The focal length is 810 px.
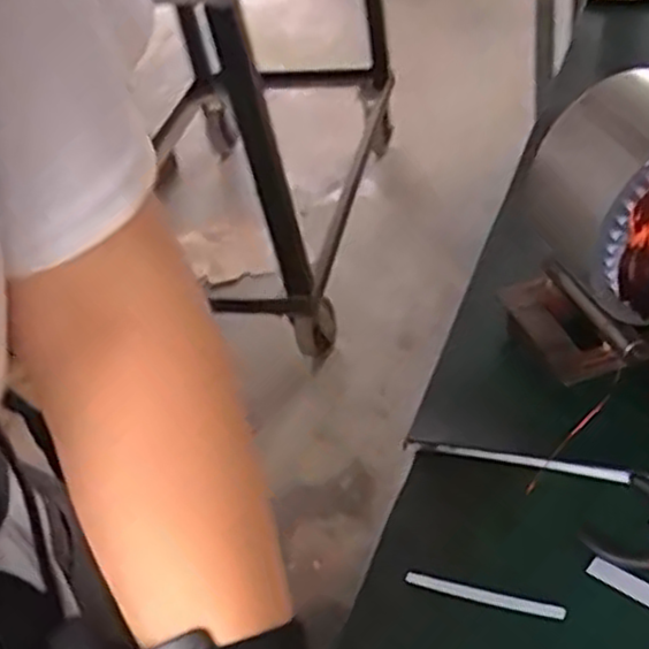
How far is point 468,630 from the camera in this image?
51.1 cm

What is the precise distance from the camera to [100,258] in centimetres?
30.1

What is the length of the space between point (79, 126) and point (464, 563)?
38.0 cm

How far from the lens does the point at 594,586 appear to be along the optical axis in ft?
1.653

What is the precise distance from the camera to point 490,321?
2.335 ft

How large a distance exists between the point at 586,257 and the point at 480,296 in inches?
5.71

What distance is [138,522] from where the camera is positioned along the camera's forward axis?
1.020 feet

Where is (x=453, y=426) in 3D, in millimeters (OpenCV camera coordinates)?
(103, 82, 631)

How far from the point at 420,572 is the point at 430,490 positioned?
71 millimetres

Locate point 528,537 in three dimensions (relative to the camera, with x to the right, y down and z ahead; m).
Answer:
(0.143, 0.149, 0.539)

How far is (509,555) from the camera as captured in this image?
1.745 ft

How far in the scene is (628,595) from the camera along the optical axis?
1.624 ft

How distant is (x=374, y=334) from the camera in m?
2.110

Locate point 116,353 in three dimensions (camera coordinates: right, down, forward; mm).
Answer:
(-73, 13, 309)

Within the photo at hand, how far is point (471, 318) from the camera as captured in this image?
72.3cm

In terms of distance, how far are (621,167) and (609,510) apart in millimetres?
237
